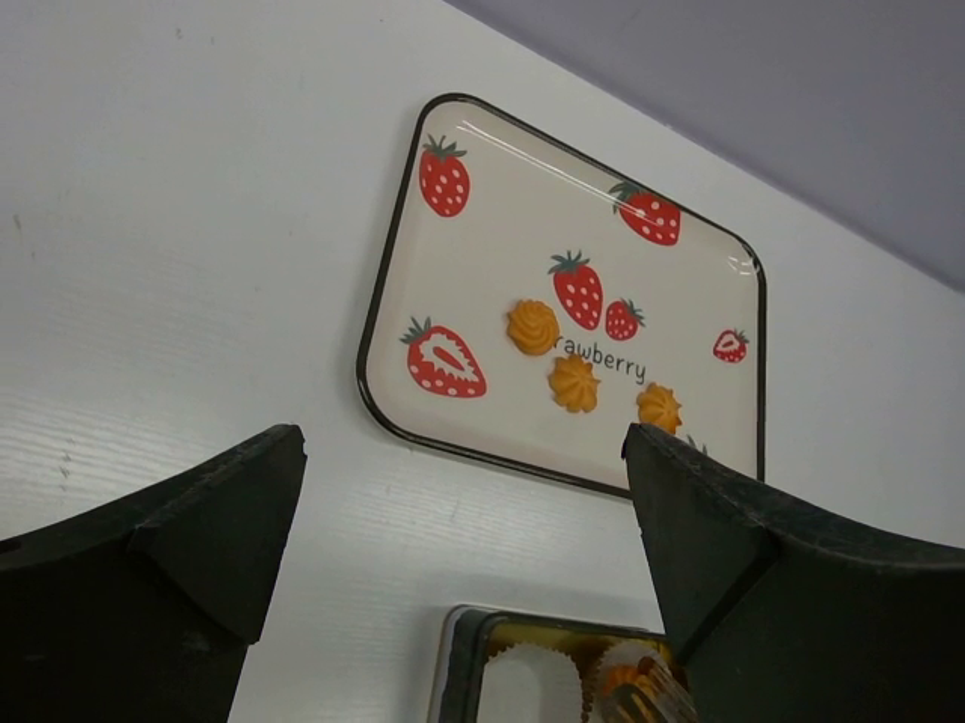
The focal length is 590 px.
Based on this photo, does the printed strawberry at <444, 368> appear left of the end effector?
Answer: yes
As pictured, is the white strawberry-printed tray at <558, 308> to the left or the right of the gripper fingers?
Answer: right
